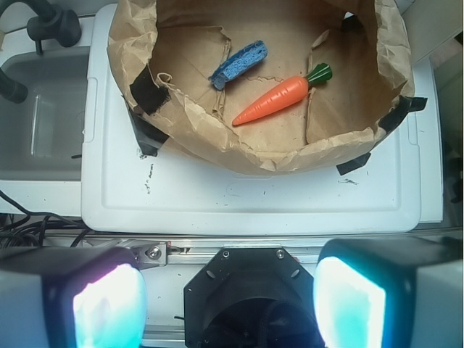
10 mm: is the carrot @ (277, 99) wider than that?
Yep

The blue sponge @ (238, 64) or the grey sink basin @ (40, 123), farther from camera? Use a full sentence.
Of the blue sponge @ (238, 64) and the grey sink basin @ (40, 123), the more distant from the viewpoint is the grey sink basin.

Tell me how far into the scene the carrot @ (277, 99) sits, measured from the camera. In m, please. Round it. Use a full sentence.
The carrot @ (277, 99) is at a depth of 0.27 m.

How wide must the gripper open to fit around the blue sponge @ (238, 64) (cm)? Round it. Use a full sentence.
The blue sponge @ (238, 64) has a width of 2 cm.

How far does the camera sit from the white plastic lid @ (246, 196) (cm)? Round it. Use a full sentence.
The depth of the white plastic lid @ (246, 196) is 28 cm.

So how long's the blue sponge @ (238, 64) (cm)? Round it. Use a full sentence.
The length of the blue sponge @ (238, 64) is about 8 cm.

